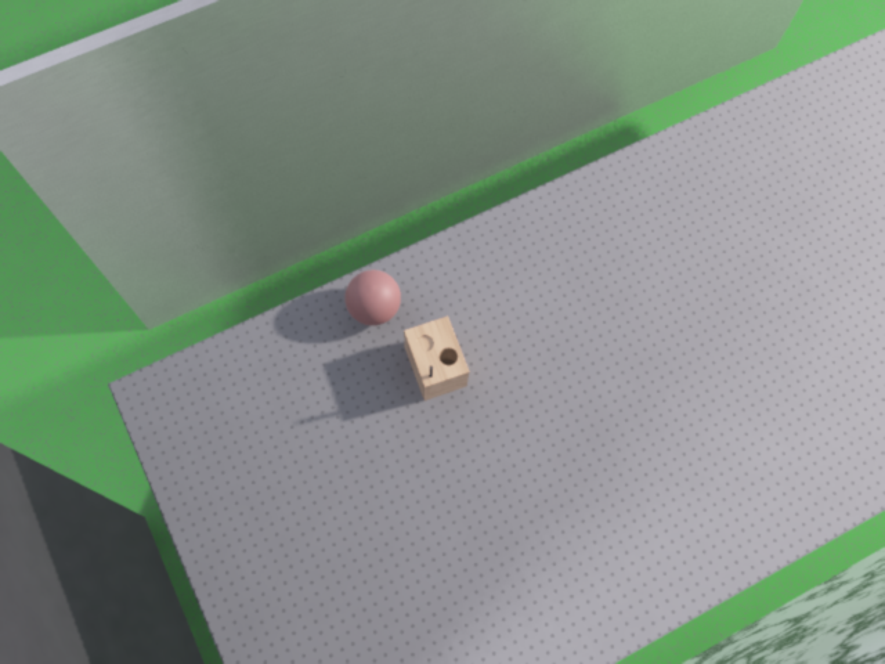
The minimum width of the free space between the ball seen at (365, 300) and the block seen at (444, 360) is 30 millimetres.
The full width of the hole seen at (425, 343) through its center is 20 millimetres.
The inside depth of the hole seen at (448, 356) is 43 millimetres.
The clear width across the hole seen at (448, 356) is 22 millimetres.
